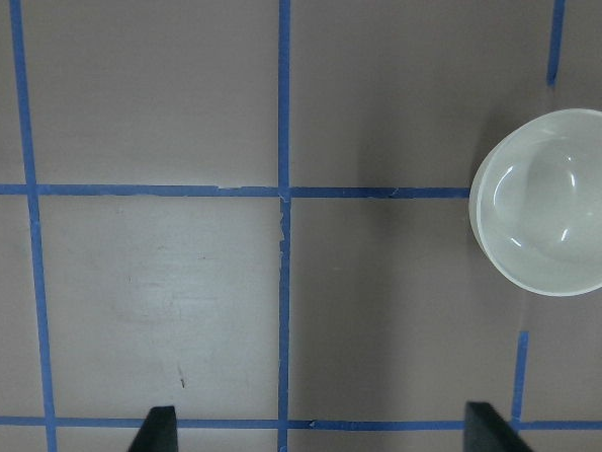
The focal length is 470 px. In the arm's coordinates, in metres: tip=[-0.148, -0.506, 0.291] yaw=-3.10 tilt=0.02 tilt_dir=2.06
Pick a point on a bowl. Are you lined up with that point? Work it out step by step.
Bowl: pixel (535, 197)
Going straight down, the gripper lands at: (293, 265)
Gap right in the picture ≈ 0.231 m
Gap up in the picture ≈ 0.060 m
Picture right, in the arm's axes = (cos(yaw), sin(yaw)) = (cos(-3.10), sin(-3.10)) = (-0.999, -0.042)
Picture up, in the arm's axes = (-sin(yaw), cos(yaw)) = (0.042, -0.999)
Move = gap right × picture right + gap up × picture up = 0.231 × (-0.999, -0.042) + 0.060 × (0.042, -0.999) = (-0.228, -0.070) m
Goal = tip + move = (-0.148, -0.506) + (-0.228, -0.070) = (-0.376, -0.576) m
Distance to move = √((-0.228)² + (-0.070)²) = 0.239 m
Lined up (within 0.02 m)? 0.239 ≥ 0.02, so no
